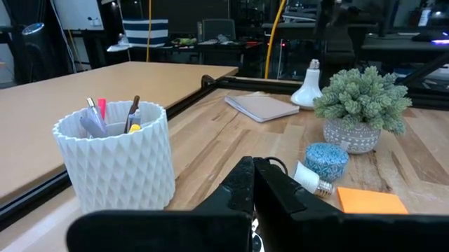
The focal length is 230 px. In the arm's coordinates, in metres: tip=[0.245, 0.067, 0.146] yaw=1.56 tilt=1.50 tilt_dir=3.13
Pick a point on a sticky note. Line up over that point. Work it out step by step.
Sticky note: at (360, 201)
Going straight down, the gripper lands: below the picture
Offset right in the picture ≈ 0.164 m
Offset up in the picture ≈ 0.139 m
Picture right, in the arm's axes = (cos(yaw), sin(yaw)) = (cos(1.56), sin(1.56)) = (0.011, 1.000)
Picture up, in the arm's axes = (-sin(yaw), cos(yaw)) = (-1.000, 0.011)
Move = offset right × picture right + offset up × picture up = 0.164 × (0.011, 1.000) + 0.139 × (-1.000, 0.011) = (-0.137, 0.166) m
Target = tip + move = (0.245, 0.067) + (-0.137, 0.166) = (0.108, 0.233) m
Distance to move = √((-0.137)² + 0.166²) = 0.215 m
Already lined up (within 0.02 m)? 0.215 ≥ 0.02, so no
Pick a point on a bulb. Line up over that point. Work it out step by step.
Bulb: at (318, 187)
Going straight down, the gripper lands: below the picture
Offset right in the picture ≈ 0.114 m
Offset up in the picture ≈ 0.160 m
Picture right, in the arm's axes = (cos(yaw), sin(yaw)) = (cos(1.56), sin(1.56)) = (0.011, 1.000)
Picture up, in the arm's axes = (-sin(yaw), cos(yaw)) = (-1.000, 0.011)
Move = offset right × picture right + offset up × picture up = 0.114 × (0.011, 1.000) + 0.160 × (-1.000, 0.011) = (-0.159, 0.116) m
Target = tip + move = (0.245, 0.067) + (-0.159, 0.116) = (0.086, 0.183) m
Distance to move = √((-0.159)² + 0.116²) = 0.197 m
Already lined up (within 0.02 m)? 0.197 ≥ 0.02, so no
